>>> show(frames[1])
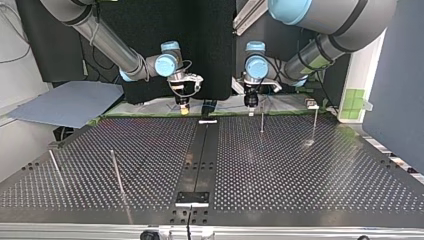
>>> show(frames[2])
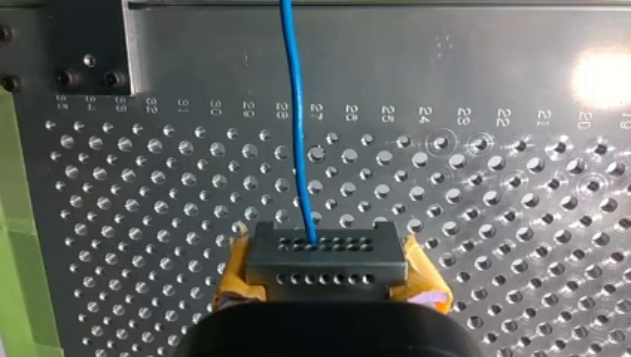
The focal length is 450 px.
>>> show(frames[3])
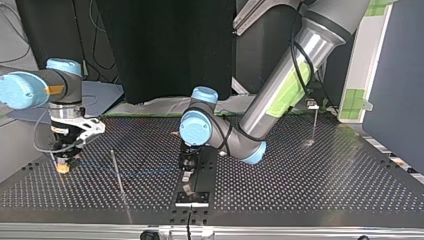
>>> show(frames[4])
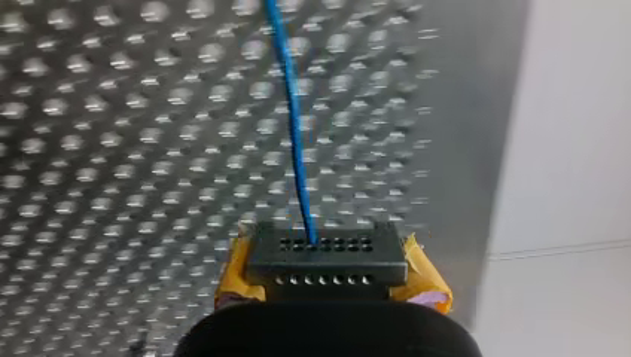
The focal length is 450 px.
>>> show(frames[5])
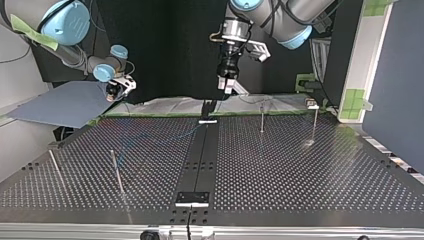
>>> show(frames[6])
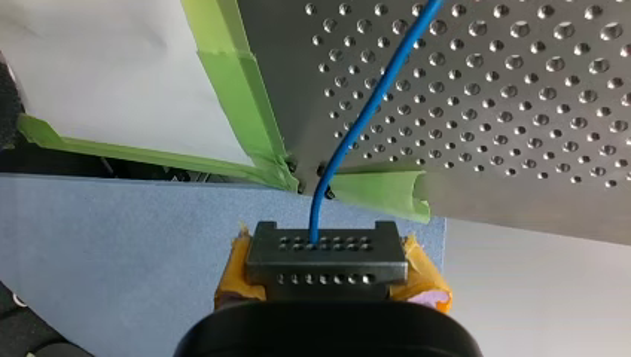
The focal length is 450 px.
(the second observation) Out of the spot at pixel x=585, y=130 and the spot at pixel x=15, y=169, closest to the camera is the spot at pixel x=585, y=130.
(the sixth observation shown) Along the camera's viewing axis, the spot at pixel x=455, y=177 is 336mm out.
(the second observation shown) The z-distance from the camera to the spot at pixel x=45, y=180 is 298mm.
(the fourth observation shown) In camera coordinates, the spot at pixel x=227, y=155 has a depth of 241mm.
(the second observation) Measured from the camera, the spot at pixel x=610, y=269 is 252mm away.
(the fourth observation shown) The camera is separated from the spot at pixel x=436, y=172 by 259mm.
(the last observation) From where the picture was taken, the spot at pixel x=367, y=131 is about 325mm away.
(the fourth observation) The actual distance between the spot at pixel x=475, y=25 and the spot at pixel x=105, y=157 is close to 197mm.
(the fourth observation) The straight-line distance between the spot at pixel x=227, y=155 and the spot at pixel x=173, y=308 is 130mm.
